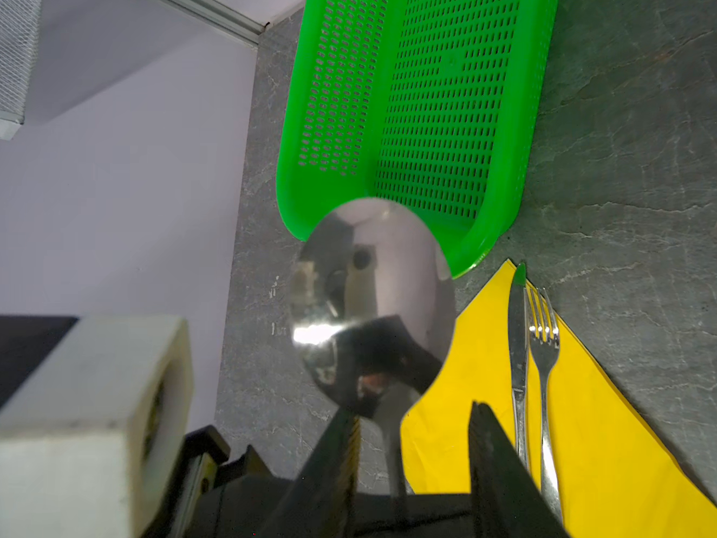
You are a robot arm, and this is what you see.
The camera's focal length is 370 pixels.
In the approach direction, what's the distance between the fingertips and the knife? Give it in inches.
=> 7 inches
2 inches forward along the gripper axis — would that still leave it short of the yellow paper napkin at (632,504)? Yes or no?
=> Yes
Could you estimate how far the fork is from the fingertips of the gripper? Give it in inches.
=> 8 inches
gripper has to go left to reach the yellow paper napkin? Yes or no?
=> No
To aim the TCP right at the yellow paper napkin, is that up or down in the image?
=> Down
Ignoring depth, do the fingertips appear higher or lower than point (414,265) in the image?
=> Lower
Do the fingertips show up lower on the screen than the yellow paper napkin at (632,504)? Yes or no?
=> No
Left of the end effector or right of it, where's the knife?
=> Right
